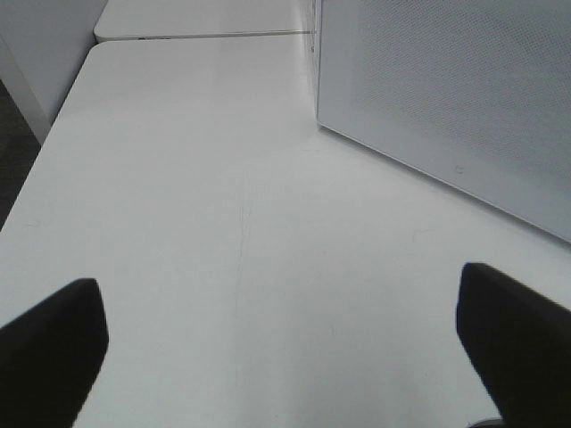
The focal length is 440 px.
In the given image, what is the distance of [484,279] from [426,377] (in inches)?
11.26

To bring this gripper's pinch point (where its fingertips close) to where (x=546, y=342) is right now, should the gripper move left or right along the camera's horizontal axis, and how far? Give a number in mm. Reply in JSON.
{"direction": "right", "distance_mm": 51}

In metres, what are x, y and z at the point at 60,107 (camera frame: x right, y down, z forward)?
(-0.304, -0.118, 0.604)

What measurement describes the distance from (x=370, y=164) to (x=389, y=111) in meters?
0.10

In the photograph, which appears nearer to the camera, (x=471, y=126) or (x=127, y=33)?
(x=471, y=126)

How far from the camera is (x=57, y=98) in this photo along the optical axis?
59.6cm

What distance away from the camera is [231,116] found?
0.57 metres

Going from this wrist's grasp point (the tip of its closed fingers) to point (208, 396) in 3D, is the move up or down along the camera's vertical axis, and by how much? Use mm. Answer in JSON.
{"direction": "down", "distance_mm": 128}

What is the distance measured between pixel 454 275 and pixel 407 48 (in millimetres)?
210

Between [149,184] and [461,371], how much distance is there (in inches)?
14.27

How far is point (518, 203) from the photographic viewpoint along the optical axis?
422 millimetres

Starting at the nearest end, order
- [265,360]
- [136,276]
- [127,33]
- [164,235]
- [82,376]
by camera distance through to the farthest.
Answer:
[82,376] < [265,360] < [136,276] < [164,235] < [127,33]

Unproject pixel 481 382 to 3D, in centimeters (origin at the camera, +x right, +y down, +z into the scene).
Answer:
(15.6, 15.0, 35.2)

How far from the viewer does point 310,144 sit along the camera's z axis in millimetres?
535

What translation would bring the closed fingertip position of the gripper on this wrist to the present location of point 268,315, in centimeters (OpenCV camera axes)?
(-1.3, 7.6, 27.2)

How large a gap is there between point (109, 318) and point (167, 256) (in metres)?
0.08

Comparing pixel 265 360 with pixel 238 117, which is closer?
pixel 265 360

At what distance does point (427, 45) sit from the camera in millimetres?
350

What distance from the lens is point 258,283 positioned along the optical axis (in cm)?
41.4

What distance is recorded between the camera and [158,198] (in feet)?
1.59

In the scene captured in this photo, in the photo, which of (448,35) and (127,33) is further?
(127,33)

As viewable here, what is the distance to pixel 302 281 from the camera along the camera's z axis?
41.5cm

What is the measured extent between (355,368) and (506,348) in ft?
0.93

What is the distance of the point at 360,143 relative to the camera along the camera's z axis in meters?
0.50

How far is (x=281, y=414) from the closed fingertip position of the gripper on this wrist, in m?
0.26

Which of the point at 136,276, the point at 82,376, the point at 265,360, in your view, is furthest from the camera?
the point at 136,276

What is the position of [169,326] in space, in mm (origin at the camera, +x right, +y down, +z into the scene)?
(-101, 117, 389)
